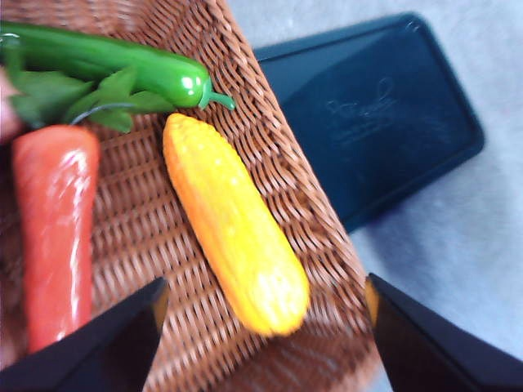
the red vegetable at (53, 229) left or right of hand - Left
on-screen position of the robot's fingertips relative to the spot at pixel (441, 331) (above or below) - Above
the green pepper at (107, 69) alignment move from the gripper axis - Left by 8.9 centimeters, then up by 6.5 centimeters
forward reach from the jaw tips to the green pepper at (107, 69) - 11.2 centimeters
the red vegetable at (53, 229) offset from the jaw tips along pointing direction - 5.5 centimeters
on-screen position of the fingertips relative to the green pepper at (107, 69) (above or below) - Below
